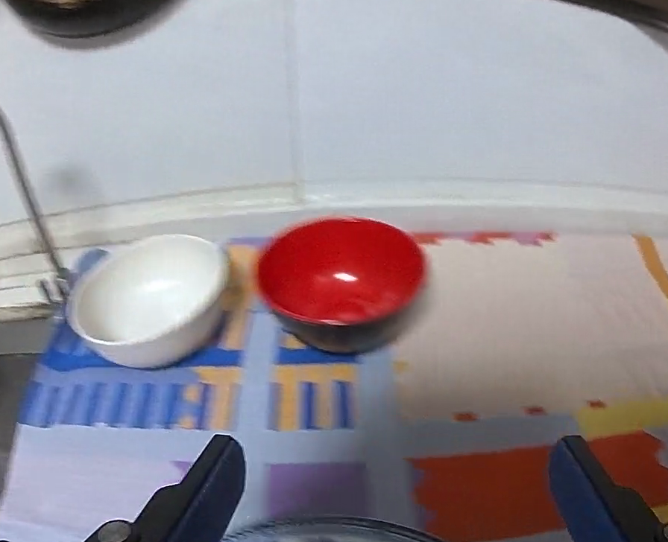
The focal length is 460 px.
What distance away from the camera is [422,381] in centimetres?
30.5

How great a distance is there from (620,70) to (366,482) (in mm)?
411

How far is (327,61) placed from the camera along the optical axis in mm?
352

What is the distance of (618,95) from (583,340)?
0.240 m

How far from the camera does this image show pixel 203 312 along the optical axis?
0.305 metres

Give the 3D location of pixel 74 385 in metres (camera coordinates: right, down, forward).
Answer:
(-0.212, 0.084, 0.318)

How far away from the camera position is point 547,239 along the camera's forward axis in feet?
1.374

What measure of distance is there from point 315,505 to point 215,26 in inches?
14.06

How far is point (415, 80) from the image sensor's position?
36.2cm

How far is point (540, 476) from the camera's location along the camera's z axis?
0.238m

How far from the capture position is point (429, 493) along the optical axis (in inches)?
9.40

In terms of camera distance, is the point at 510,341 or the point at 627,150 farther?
the point at 627,150

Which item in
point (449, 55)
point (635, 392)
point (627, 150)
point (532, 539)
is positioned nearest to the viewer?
point (532, 539)

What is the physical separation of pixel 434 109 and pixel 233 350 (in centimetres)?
26.0

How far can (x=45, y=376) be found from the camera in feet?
1.065

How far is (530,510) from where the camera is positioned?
8.69 inches

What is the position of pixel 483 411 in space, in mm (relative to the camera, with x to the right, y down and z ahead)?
(98, 93, 282)

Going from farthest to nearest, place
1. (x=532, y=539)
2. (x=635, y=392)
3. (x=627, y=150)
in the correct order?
(x=627, y=150) → (x=635, y=392) → (x=532, y=539)

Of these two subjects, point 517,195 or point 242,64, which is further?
point 517,195

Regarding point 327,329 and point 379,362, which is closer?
point 327,329

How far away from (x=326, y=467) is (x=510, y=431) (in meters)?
0.121

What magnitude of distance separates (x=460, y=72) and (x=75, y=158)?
0.365 meters

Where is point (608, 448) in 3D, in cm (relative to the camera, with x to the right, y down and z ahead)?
(18.0, 11.5, 24.6)
